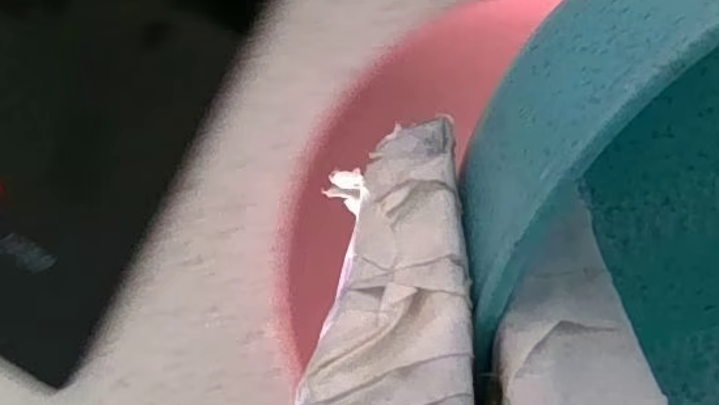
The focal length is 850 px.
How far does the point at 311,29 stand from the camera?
32.1 centimetres

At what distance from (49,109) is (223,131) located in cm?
7.0

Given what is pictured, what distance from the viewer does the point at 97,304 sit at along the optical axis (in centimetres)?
33.4

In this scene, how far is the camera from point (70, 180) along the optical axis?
1.095ft

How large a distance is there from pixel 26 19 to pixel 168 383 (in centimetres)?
15.3

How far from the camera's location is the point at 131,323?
336 millimetres

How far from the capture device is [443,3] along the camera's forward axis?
12.41 inches

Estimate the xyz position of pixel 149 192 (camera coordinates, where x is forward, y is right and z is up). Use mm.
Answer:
(331, -81, 4)

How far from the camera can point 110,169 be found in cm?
33.2

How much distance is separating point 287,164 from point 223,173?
26 mm

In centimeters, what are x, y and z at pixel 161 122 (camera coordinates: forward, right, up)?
(32.9, -7.6, 3.1)

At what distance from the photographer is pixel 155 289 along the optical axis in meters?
0.34

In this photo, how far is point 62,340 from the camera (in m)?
0.34

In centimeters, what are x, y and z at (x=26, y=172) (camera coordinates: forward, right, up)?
(33.5, -13.0, 1.2)

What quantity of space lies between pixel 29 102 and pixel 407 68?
0.15 meters

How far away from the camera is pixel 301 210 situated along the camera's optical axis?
0.994 ft
